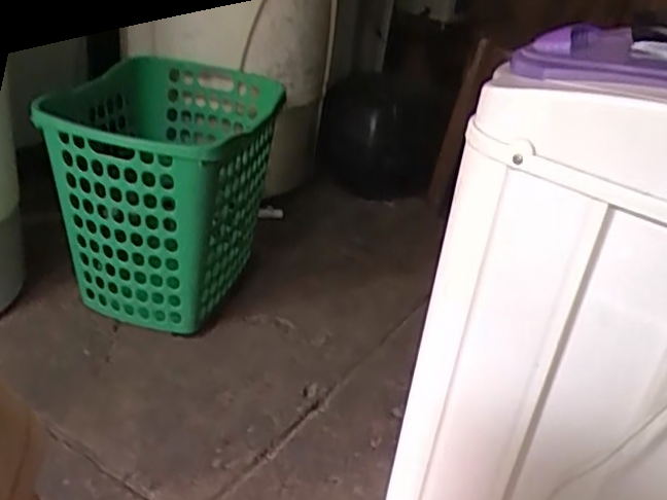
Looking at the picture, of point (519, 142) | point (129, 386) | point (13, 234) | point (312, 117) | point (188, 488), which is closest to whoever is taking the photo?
point (519, 142)

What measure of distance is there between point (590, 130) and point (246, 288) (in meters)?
1.05

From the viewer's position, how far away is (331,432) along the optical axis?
114.2 centimetres

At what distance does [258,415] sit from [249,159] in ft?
1.53

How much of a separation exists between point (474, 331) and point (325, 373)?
0.66 metres

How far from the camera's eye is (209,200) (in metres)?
1.16

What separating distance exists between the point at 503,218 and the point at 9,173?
3.277 ft

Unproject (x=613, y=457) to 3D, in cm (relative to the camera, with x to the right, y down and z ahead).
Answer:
(22.9, 16.9, 55.9)

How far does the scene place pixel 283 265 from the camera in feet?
4.75

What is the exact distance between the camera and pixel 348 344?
1323mm

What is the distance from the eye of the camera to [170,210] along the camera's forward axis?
1137mm

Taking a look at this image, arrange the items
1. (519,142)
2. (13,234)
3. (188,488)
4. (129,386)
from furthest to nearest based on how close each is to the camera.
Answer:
(13,234) → (129,386) → (188,488) → (519,142)

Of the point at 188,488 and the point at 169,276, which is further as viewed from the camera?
the point at 169,276

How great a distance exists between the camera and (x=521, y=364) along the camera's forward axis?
0.60 m

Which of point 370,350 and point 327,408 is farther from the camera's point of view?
point 370,350

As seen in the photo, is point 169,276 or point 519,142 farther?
point 169,276

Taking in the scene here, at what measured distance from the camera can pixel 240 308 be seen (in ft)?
4.61

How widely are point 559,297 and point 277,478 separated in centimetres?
65.7

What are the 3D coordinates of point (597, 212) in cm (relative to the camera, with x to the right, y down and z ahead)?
(19.2, -2.7, 49.7)

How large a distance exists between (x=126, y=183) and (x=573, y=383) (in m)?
0.79

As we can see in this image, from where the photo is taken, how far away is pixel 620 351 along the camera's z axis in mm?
522

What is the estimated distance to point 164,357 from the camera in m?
1.24

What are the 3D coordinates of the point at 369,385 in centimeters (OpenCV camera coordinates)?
(6.5, 24.8, 125.7)
